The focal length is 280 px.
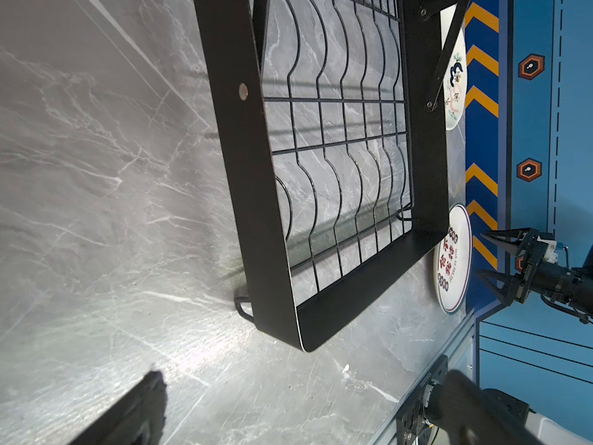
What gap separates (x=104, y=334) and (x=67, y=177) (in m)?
0.086

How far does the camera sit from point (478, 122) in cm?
65.1

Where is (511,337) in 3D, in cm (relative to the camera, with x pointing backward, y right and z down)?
(-66.3, 51.7, 25.8)

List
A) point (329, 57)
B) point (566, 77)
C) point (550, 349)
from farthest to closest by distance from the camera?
point (550, 349) → point (566, 77) → point (329, 57)

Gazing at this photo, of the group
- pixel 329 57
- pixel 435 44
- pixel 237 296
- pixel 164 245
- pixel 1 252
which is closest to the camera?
pixel 1 252

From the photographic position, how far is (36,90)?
148 millimetres

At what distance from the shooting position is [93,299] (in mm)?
167

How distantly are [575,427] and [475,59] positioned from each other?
795 millimetres

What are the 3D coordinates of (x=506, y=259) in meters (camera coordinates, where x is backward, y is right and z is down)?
(-0.646, 0.492, 0.082)

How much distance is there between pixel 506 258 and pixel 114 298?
2.509 ft

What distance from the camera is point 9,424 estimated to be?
0.478ft

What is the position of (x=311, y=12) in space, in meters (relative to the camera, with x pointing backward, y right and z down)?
(-0.271, 0.014, -0.186)

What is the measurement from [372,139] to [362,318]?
20.9cm

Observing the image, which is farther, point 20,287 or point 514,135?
point 514,135

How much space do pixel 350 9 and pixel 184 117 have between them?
23.3 centimetres

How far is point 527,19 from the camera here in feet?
1.856

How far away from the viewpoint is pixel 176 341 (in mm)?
200

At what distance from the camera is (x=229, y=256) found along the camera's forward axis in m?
0.225

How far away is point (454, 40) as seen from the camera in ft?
1.035

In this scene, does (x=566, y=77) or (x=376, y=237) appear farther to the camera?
(x=566, y=77)

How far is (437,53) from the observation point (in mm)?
343

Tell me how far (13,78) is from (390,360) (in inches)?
18.30

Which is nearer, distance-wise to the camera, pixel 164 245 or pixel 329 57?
pixel 164 245
